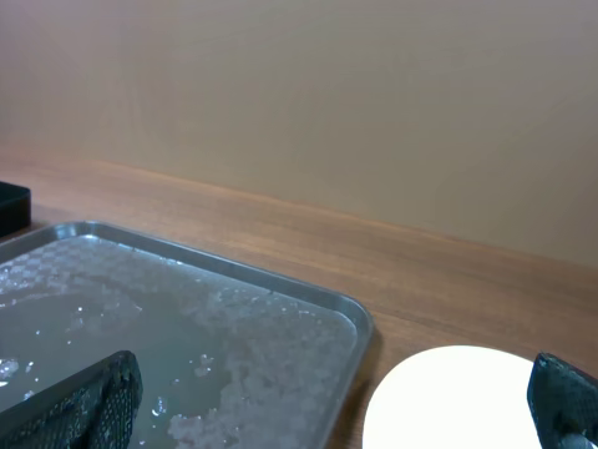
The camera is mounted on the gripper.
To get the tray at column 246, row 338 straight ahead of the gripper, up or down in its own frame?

It's down in the gripper's frame.

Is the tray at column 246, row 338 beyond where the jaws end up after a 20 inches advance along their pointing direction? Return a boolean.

False

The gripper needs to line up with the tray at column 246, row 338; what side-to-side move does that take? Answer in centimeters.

Probably 8.2 centimeters left.

